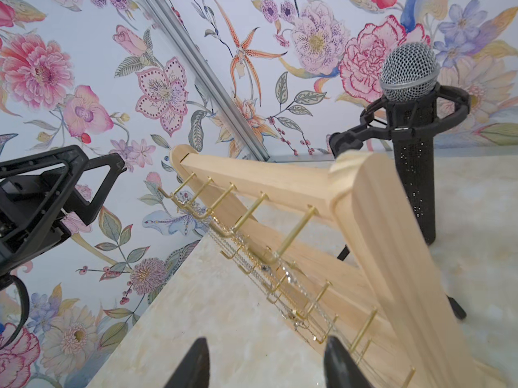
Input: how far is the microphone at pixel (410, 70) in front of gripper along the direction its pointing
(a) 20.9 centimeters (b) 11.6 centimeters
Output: a
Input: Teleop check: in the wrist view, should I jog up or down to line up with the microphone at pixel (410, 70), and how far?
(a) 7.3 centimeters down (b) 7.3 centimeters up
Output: b
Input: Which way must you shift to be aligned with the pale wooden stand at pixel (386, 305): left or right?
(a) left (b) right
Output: b
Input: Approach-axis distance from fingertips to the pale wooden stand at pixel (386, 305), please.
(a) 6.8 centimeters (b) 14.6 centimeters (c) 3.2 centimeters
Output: c
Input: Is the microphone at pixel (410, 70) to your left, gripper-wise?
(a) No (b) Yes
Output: a
